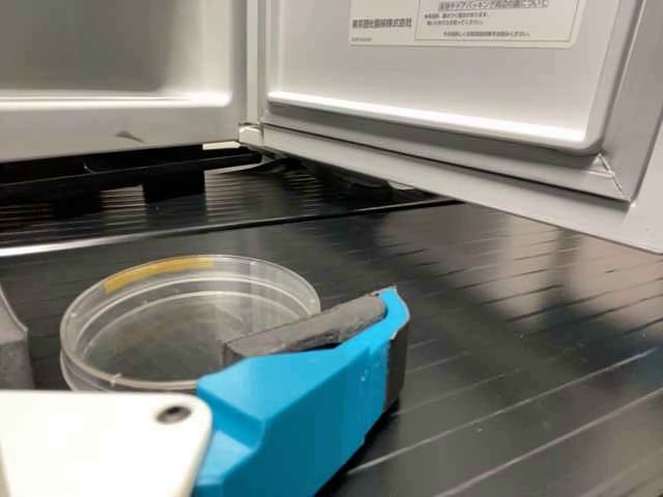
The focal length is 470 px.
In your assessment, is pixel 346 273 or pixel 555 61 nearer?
pixel 555 61

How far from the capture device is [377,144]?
32.7cm

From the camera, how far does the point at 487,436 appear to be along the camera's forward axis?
0.156 metres

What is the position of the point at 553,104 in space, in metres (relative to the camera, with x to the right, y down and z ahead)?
(0.113, -0.070, 0.234)

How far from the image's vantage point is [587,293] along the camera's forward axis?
26.7 cm

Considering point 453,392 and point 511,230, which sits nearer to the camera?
point 453,392

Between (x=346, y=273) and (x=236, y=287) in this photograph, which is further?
(x=346, y=273)

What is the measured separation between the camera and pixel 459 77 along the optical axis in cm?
27.0

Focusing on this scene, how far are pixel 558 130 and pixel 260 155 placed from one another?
30.1 cm

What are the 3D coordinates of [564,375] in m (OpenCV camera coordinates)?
(0.097, 0.053, 0.191)

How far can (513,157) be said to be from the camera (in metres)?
0.255

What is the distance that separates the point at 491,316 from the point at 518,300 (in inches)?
1.11

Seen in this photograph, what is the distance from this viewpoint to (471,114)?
26.9 cm

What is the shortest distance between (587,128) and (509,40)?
0.207 feet

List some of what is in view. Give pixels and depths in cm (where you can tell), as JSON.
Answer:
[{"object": "clear petri dish", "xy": [177, 315]}, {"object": "open door", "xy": [445, 74], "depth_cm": 27.6}]

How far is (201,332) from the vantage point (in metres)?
0.196

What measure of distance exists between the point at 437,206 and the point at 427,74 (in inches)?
6.22

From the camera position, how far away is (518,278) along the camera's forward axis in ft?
0.927
